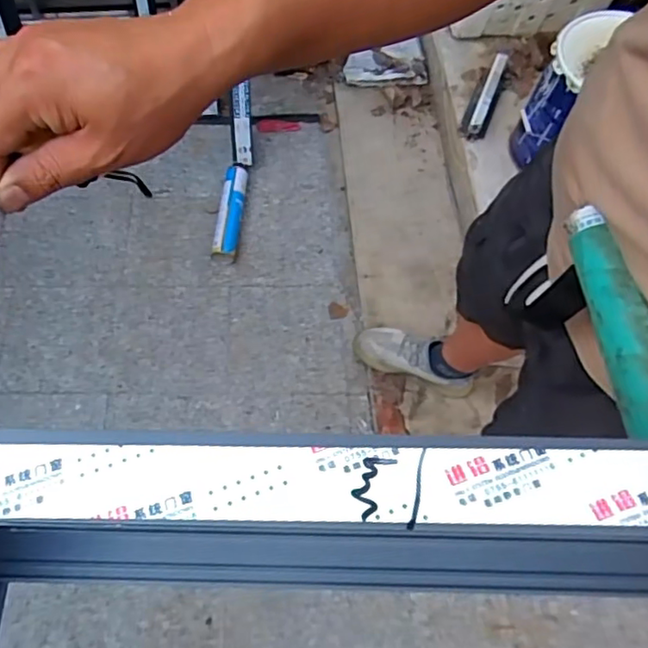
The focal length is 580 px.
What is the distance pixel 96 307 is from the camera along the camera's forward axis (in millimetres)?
1499

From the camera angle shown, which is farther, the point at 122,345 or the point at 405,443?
the point at 122,345

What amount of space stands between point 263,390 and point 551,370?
0.838 metres

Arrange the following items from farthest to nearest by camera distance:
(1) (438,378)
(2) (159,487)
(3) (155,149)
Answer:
(1) (438,378) → (3) (155,149) → (2) (159,487)

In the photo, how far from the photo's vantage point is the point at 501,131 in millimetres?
1640

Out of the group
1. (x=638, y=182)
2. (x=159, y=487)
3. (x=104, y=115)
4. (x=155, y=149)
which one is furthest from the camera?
(x=638, y=182)

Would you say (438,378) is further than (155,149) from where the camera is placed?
Yes

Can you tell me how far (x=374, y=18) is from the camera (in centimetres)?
34.0

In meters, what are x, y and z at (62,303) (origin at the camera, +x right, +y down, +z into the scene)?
(-0.708, -0.055, 1.497)

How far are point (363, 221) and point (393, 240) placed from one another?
0.103 m

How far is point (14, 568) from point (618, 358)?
1.269ft

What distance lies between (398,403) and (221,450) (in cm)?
120.7

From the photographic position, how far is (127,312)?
149.6cm

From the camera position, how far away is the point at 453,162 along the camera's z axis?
67.06 inches

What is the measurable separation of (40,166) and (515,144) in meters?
1.524

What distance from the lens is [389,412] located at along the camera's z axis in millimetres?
1433

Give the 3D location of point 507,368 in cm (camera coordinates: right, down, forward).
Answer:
(43.9, 10.0, 150.8)

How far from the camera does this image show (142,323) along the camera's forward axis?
149.1 cm

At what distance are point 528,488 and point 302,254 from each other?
1375mm

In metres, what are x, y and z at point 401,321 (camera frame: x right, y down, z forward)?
(0.191, -0.012, 1.522)

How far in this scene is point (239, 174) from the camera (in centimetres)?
163.0

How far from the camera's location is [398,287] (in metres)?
1.557

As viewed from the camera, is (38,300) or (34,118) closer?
(34,118)
